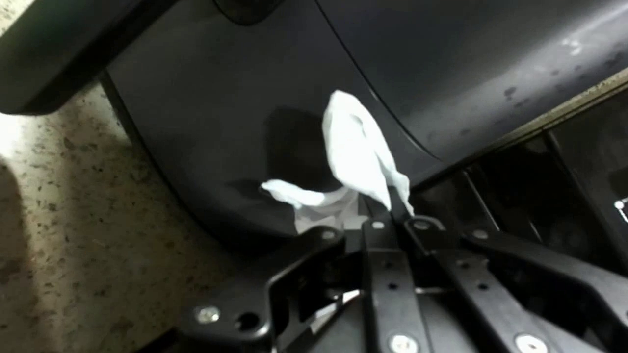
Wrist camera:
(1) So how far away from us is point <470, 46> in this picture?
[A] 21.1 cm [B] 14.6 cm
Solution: B
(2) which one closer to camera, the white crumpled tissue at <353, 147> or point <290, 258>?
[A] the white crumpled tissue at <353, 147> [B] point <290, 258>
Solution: B
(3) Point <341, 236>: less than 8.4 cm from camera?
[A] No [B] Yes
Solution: A
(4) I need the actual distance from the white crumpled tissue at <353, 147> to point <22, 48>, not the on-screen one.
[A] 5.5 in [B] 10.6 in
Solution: A
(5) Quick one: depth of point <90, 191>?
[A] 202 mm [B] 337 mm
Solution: A
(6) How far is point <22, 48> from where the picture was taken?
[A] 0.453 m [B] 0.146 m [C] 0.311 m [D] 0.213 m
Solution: B
